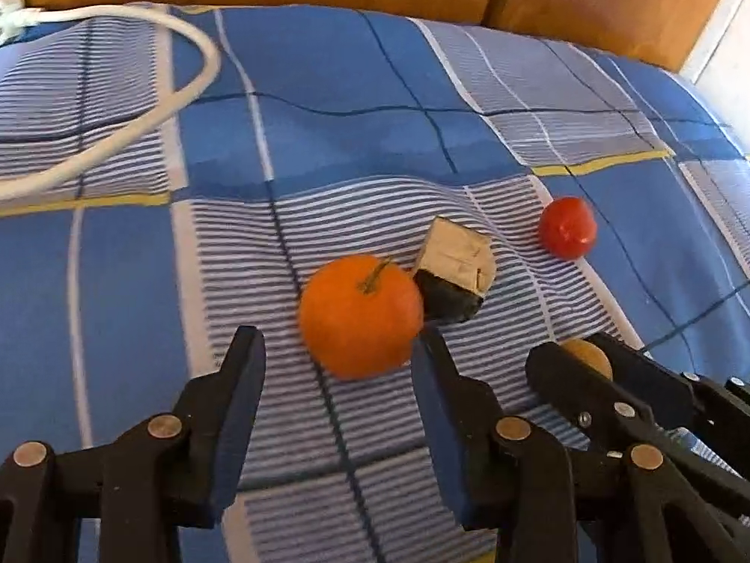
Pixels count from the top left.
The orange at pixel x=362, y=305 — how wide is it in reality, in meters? ~0.037 meters.
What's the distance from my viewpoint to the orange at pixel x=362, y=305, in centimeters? ~12.7 centimeters.
